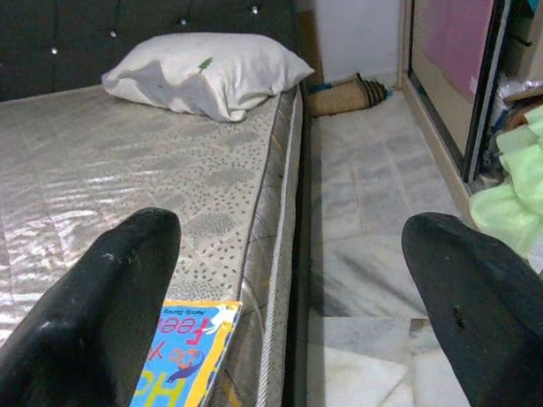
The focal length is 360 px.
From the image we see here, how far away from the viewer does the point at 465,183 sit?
103.0 centimetres

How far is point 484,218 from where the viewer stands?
29.75 inches

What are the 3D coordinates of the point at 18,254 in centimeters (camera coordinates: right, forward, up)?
(-48.6, 68.2, -9.8)

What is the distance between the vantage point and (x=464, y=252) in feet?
0.246

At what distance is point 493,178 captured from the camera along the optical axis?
0.925m

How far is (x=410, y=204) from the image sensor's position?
1.117m

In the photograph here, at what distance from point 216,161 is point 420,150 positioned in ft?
2.748

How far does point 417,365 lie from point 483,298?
821 mm

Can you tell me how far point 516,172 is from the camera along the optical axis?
0.684 metres

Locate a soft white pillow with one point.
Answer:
(206,73)

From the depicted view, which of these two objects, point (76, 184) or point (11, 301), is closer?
point (11, 301)

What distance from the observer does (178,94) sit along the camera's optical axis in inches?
40.09

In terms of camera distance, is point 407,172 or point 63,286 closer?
point 63,286

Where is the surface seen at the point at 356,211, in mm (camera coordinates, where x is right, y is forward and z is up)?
(271, 1150, -26)

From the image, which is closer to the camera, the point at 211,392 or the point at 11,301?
the point at 211,392

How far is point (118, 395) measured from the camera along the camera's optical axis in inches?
2.69

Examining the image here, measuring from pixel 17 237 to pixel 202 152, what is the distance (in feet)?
1.386

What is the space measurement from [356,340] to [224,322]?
0.482 metres
